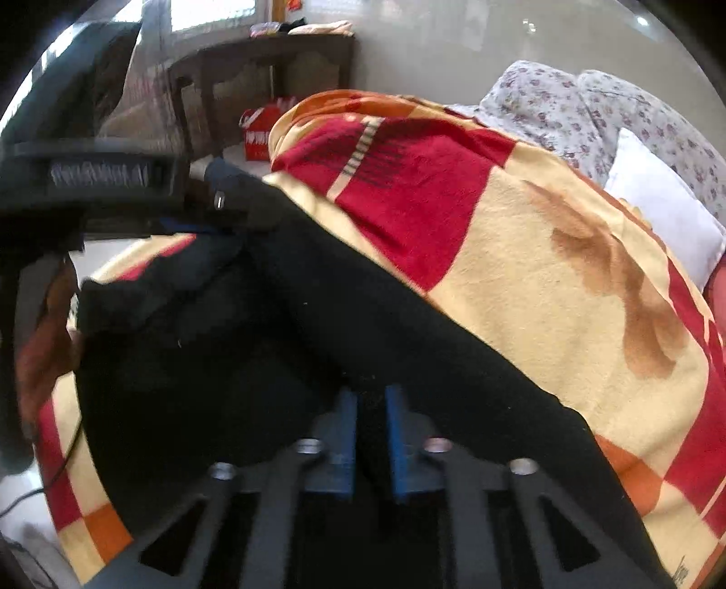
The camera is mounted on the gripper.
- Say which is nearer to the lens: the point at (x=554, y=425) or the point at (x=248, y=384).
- The point at (x=554, y=425).
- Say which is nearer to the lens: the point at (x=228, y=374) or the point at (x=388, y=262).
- The point at (x=228, y=374).
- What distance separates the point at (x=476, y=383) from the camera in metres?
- 0.120 m.
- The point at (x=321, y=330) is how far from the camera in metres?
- 0.138 m.
